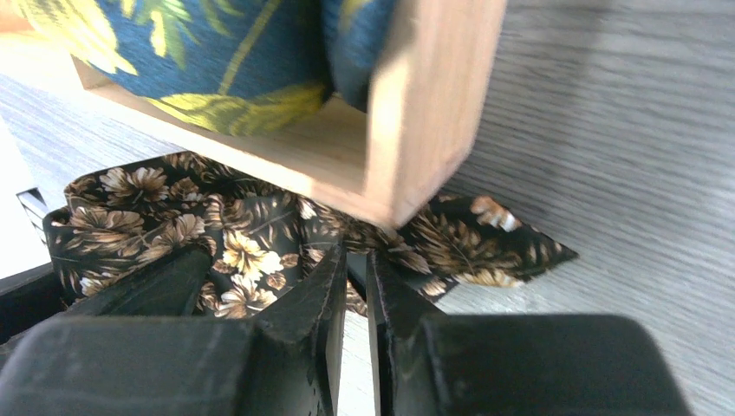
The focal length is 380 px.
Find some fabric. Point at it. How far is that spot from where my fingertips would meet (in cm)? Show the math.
Where the fingertips would meet: at (355, 258), depth ≈ 14.9 cm
Fabric: at (149, 207), depth ≈ 14.6 cm
Ahead = object depth − fingertip depth = 14.6 − 14.9 = -0.3 cm
Right of the fingertips ≈ -8.1 cm
Down from the fingertips ≈ -2.0 cm
Total distance = √(ahead² + right² + down²) = √((-0.3)² + (-8.1)² + (-2.0)²) = 8.3 cm
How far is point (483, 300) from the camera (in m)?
0.132
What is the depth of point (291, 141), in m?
0.090
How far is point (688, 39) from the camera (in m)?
0.073
